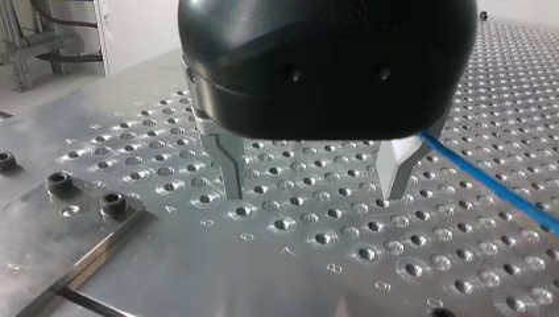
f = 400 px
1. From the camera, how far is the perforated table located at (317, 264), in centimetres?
16.6 cm.
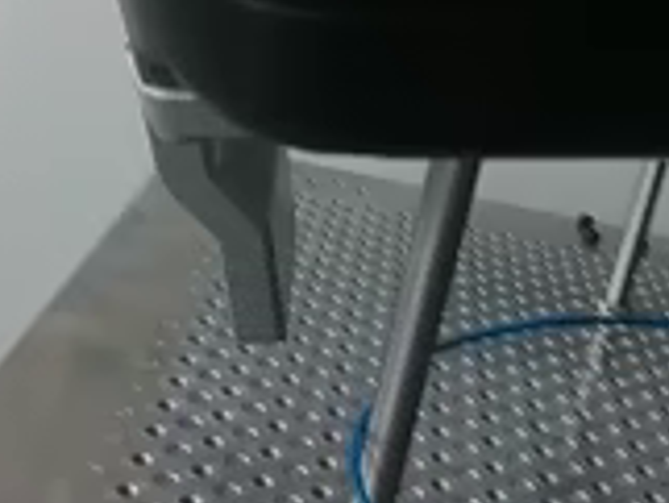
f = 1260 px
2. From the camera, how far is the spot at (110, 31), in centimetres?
120.7 cm.
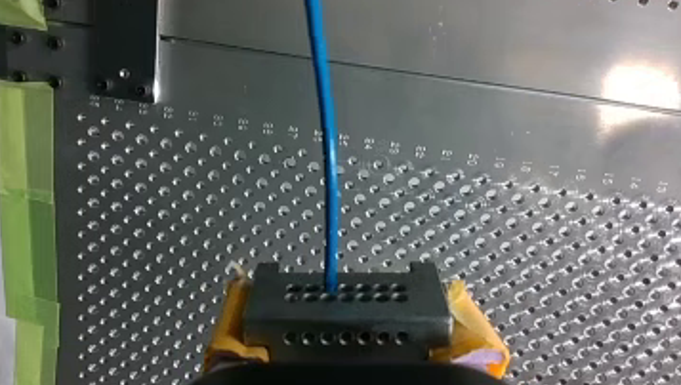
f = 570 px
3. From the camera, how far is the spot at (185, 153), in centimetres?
46.2 cm.
